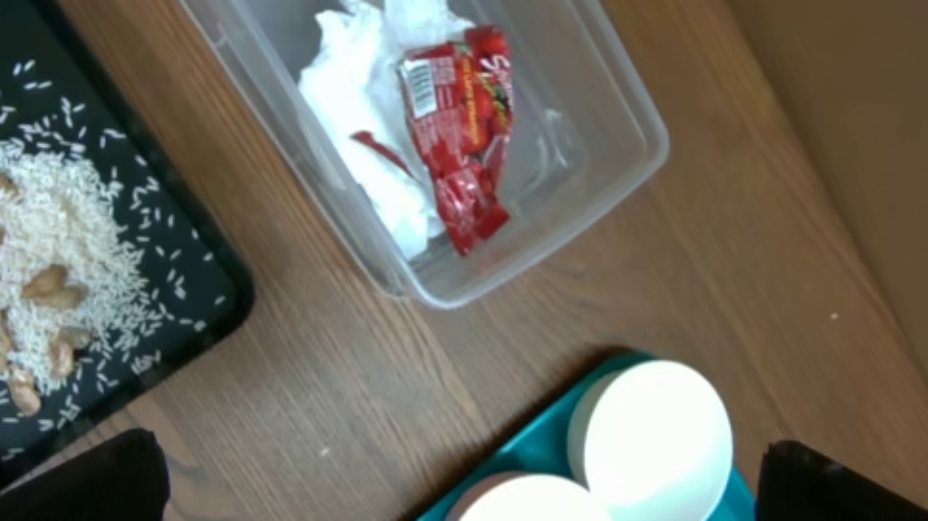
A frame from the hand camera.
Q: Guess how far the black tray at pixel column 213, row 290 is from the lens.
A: 0.37 m
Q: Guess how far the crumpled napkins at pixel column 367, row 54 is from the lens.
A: 0.37 m
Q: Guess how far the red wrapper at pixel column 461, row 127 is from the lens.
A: 0.39 m
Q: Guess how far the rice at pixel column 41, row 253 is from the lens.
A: 0.33 m
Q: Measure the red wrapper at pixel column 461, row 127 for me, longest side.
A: 0.13 m
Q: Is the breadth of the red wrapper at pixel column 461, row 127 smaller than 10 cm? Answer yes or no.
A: yes
